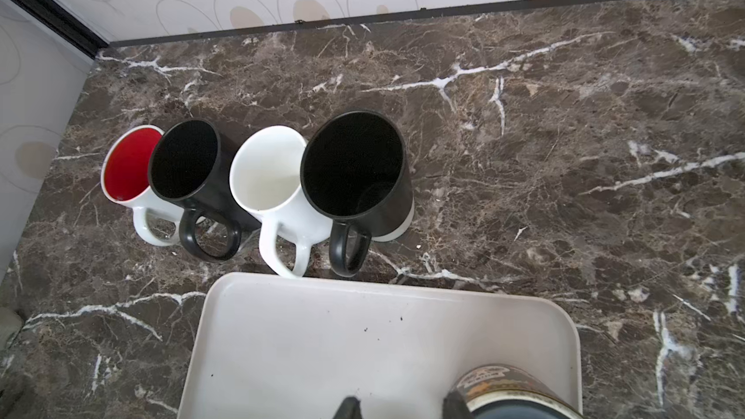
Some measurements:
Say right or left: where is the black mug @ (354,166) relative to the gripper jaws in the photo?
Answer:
left
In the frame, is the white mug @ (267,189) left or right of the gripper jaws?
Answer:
left
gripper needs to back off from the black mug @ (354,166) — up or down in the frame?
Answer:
down
